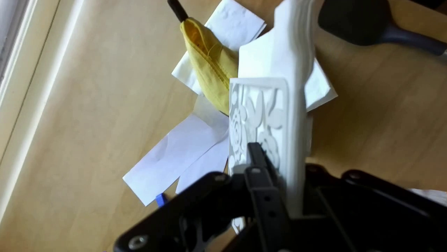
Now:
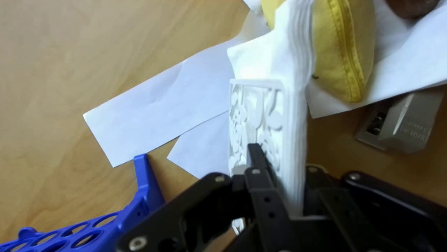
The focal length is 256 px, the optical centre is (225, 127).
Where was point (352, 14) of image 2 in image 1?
hidden
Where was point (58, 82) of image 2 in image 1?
[105, 162]
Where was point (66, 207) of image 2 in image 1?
hidden
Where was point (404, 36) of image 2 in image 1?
hidden
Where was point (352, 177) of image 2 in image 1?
on the gripper
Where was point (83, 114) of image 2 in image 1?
[123, 177]
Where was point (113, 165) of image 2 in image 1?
[145, 205]
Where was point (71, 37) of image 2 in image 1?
[108, 135]
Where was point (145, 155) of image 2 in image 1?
[162, 194]
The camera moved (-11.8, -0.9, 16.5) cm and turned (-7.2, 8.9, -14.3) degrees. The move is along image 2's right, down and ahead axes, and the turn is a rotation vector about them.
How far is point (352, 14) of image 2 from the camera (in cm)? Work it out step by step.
Match in image 1: hidden, so can't triangulate
Depth by eye: about 20.9 cm
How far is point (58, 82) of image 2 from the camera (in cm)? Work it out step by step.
Match in image 1: (105, 162)
Lens distortion: small
With the camera's turn undone = (105, 162) rotated by (7.2, -8.9, 14.3) degrees = (51, 93)
Parallax in y = 93 - 82 = 11 px
Pixels from centre = 93 - 127 = -34 px
Depth = (focal length * move down - pixels from centre * move ahead) / parallax = (256 * (-0.9) - (-34) * 16.5) / 11 = (-230.4 - (-561)) / 11 = 330.6 / 11 = 30.1 cm
